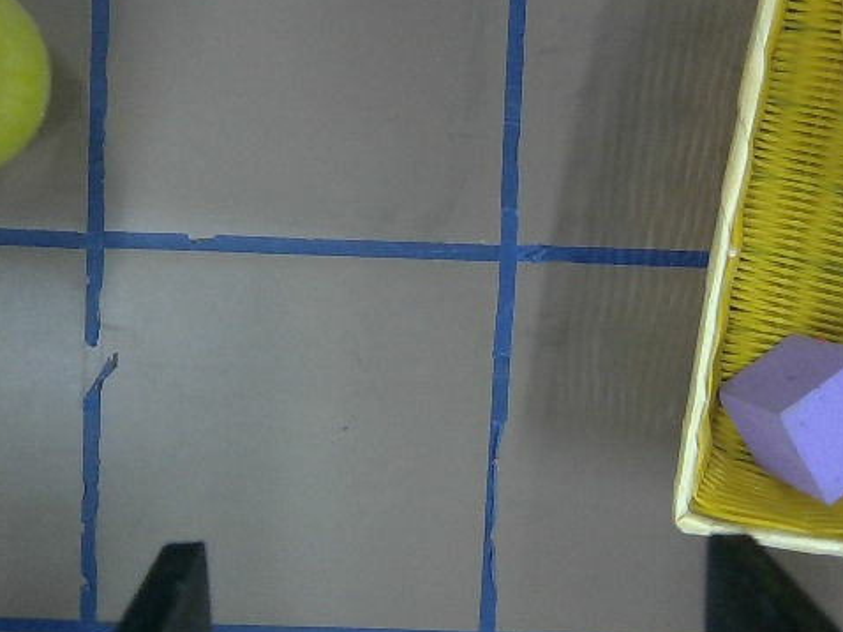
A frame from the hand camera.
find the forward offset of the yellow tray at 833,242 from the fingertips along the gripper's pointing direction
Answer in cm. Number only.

33.0

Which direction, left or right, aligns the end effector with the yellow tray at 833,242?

right

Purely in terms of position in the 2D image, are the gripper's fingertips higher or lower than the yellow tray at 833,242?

lower

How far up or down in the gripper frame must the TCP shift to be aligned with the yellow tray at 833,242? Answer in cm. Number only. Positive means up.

3.5

